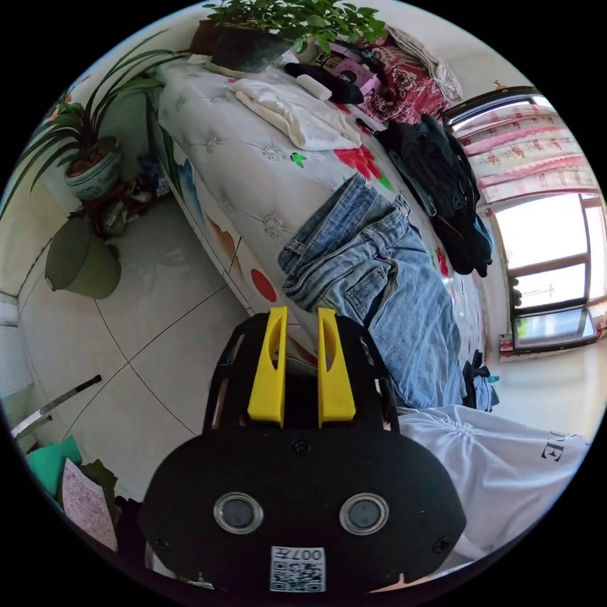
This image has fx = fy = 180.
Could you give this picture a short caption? Gripper reaching toward clothes in a sunlit room
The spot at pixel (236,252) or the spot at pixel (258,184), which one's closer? Pretty sure it's the spot at pixel (258,184).
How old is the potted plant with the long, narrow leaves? The photo doesn't show how old that plant is, so I can't tell.
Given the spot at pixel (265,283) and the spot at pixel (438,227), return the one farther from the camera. The spot at pixel (438,227), by depth.
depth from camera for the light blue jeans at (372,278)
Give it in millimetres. 207 mm or so.
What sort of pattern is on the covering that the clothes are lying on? It is a pale covering decorated with red flowers and green leaves, along with some grey motifs.
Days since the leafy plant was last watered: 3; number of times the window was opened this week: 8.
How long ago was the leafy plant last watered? 3 days ago
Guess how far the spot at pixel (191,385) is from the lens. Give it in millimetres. Maybe 722 mm.
